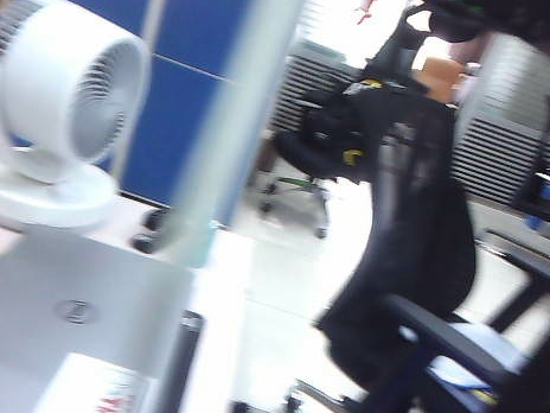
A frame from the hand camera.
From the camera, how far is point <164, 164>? 8.8 ft.
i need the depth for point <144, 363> 1.8 ft.
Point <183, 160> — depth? 8.8 ft.
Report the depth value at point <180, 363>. 1.9 ft.
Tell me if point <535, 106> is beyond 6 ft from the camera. Yes.
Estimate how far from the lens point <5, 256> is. 2.1 ft.
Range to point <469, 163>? 15.6 ft.
